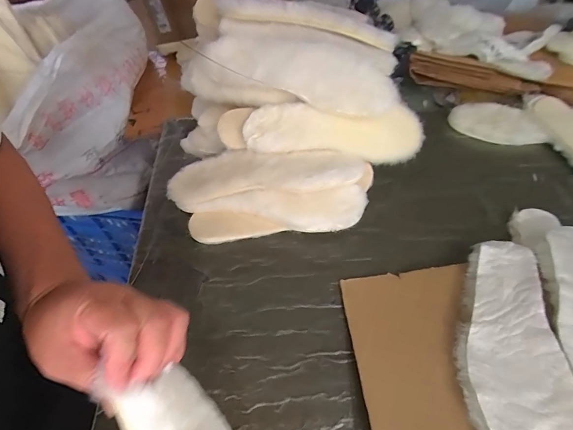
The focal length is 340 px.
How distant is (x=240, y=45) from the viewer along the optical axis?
499 millimetres

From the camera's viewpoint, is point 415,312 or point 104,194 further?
point 104,194

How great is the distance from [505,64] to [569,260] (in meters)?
0.53

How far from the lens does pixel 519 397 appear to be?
312 millimetres

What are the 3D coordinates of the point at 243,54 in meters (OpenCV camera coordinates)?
(-0.063, -0.237, 0.497)

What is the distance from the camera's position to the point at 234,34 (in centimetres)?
50.5

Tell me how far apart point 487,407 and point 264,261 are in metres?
0.29

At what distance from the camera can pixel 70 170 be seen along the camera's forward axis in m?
0.67

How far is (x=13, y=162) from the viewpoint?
339 millimetres

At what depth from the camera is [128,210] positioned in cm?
76.3

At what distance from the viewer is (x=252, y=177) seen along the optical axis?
0.47 meters

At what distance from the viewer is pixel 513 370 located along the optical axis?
1.080ft

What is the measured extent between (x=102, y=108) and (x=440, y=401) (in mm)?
738

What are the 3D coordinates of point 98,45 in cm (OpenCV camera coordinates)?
(-37.6, -33.9, 67.8)

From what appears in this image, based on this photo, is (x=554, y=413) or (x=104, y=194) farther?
(x=104, y=194)

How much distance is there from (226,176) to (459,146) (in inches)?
16.87

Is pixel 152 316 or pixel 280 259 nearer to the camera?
pixel 152 316

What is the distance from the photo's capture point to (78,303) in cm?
23.6

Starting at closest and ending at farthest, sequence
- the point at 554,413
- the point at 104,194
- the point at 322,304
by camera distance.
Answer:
the point at 554,413, the point at 322,304, the point at 104,194

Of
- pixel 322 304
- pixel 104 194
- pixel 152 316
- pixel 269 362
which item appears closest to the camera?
pixel 152 316

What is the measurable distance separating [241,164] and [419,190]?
0.29m

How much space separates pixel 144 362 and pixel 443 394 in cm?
28.4

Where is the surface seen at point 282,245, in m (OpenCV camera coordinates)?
(-0.006, 0.044, 0.488)
